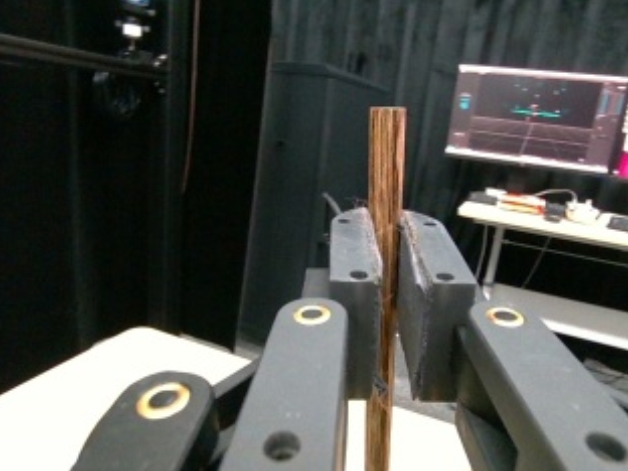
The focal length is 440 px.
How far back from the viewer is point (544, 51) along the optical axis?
175.3 cm

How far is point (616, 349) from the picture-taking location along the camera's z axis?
1842mm

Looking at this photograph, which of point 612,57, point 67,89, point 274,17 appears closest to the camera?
point 67,89

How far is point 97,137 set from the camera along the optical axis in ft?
4.368

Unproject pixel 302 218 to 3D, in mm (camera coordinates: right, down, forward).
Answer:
(-37, -62, 1601)

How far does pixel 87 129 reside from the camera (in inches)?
51.10

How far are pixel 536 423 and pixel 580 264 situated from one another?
6.604 feet

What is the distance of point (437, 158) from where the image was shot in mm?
2009

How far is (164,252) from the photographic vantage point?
152.4cm

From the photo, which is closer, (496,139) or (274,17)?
(274,17)

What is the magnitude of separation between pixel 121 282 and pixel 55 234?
299 mm

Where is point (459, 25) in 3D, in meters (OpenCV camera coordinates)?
(0.645, -0.928, 1.872)

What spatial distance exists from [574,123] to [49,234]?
178.1 cm

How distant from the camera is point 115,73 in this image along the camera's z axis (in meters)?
1.282

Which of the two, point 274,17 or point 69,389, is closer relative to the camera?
point 69,389

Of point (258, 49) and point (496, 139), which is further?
point (496, 139)

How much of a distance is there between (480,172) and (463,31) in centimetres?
62.2

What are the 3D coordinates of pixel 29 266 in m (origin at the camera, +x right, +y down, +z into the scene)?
(-0.774, 0.085, 1.245)

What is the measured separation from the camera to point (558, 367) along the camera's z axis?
59 millimetres

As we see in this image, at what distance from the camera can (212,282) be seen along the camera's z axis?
5.240 ft

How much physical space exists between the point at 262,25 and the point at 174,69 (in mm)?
305

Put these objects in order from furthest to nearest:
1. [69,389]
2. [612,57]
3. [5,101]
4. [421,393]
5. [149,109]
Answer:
[612,57] > [149,109] > [5,101] > [69,389] > [421,393]

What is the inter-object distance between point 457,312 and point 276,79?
158.9cm
